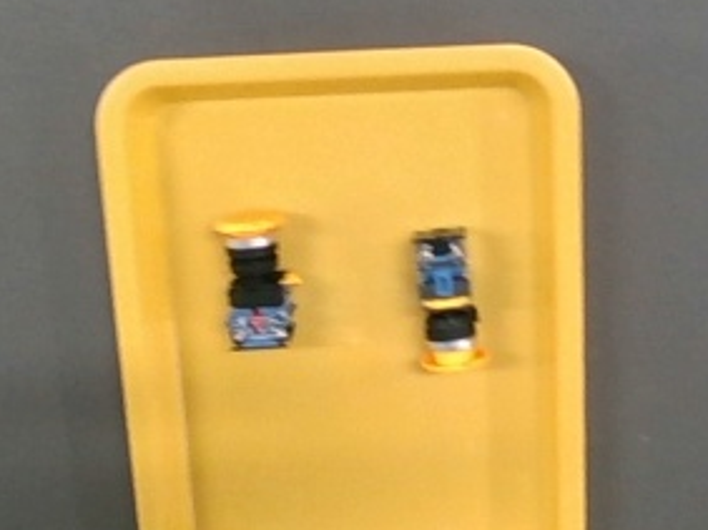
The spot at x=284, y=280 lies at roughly 56.1 cm from the camera.
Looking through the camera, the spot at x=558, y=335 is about 54.7 cm away.
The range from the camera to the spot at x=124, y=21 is 56.2 cm.
